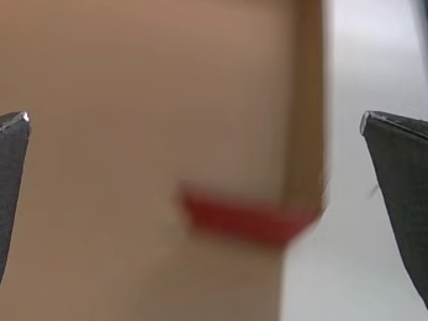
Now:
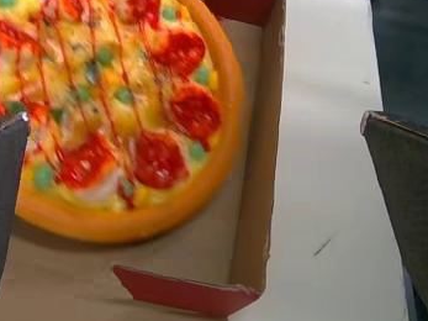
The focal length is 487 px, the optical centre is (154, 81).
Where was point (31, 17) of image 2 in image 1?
moved
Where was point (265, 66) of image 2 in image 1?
[305, 17]
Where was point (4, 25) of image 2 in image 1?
moved
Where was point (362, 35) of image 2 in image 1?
out of view
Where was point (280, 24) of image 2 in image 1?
out of view
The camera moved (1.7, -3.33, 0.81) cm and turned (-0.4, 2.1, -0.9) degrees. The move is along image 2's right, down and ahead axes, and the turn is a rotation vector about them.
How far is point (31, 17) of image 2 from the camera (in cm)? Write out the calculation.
In image 1: it moved, so can't triangulate
Depth ≈ 25.0 cm
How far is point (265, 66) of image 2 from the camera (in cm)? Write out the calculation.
In image 1: (305, 17)
Lens distortion: small
Corrected for the turn = (305, 17) rotated by (0.4, -2.1, 0.9) degrees = (287, 16)
Disparity in y = 16 - 66 = -50 px
Pixels from centre = 16 - 81 = -65 px
Depth = (focal length × move down - pixels from centre × move ahead) / disparity = (487 × (-3.33) - (-65) × 0.81) / (-50) = (-1621.71 - (-52.65)) / (-50) = -1569.06 / (-50) = 31.4 cm
